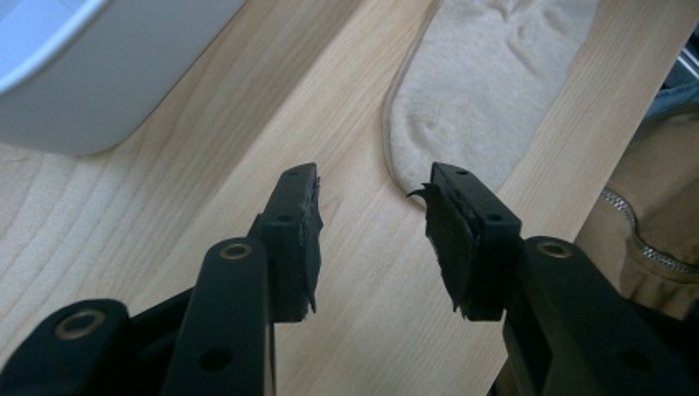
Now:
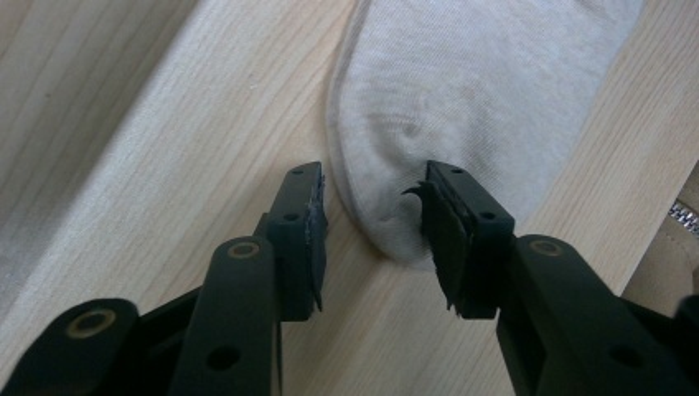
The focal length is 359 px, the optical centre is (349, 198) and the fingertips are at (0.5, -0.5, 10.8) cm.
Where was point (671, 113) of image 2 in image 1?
[602, 123]
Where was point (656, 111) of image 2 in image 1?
[592, 121]
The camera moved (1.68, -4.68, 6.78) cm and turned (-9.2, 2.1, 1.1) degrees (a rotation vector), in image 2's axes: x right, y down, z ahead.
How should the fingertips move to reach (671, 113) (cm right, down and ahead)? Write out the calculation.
In image 1: (602, 123)
Lens distortion: small
Corrected for the turn = (602, 123) rotated by (9.2, -2.1, -1.1) degrees = (592, 58)
Parallax in x = 592 − 671 = -79 px
Pixels from centre = 592 − 349 = 243 px
Depth = (focal length × move right − pixels from centre × move ahead) ÷ parallax = (359 × 1.68 − 243 × 6.78) ÷ (-79) = (603.12 − 1647.54) ÷ (-79) = -1044.42 ÷ (-79) = 13.2 cm
Right of the camera ≈ 12.0 cm
Down from the camera ≈ -3.2 cm
Offset = (right, down, depth) − fingertips = (12.0, -3.2, 13.2) − (0.5, -0.5, 10.8) = (11.5, -2.7, 2.4) cm
Between the fingers? no
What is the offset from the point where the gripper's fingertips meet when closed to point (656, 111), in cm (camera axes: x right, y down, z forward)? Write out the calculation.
In image 1: (592, 121)
Lens distortion: small
Corrected for the turn = (592, 121) rotated by (9.2, -2.1, -1.1) degrees = (583, 56)
Parallax in x = 583 − 656 = -73 px
Pixels from centre = 583 − 349 = 234 px
Depth = (focal length × move right − pixels from centre × move ahead) ÷ parallax = (359 × 1.68 − 234 × 6.78) ÷ (-73) = (603.12 − 1586.52) ÷ (-73) = -983.4 ÷ (-73) = 13.5 cm
Right of the camera ≈ 11.7 cm
Down from the camera ≈ -3.3 cm
Offset = (right, down, depth) − fingertips = (11.7, -3.3, 13.5) − (0.5, -0.5, 10.8) = (11.2, -2.8, 2.7) cm
Between the fingers? no
